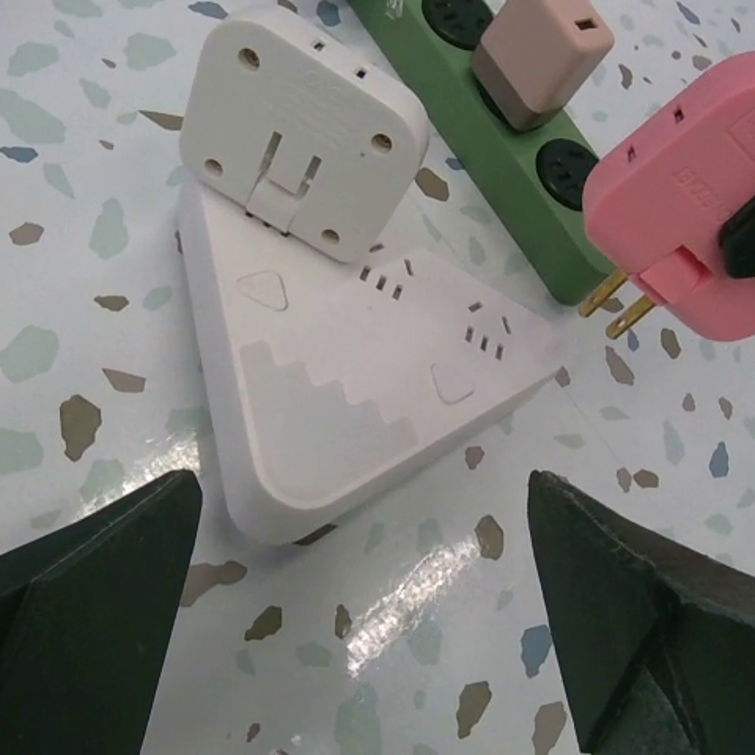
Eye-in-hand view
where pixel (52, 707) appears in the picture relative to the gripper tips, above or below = below
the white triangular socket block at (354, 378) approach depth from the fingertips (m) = 0.042
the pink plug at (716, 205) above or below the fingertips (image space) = above
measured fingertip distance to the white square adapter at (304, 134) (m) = 0.096
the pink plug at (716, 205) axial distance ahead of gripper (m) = 0.044
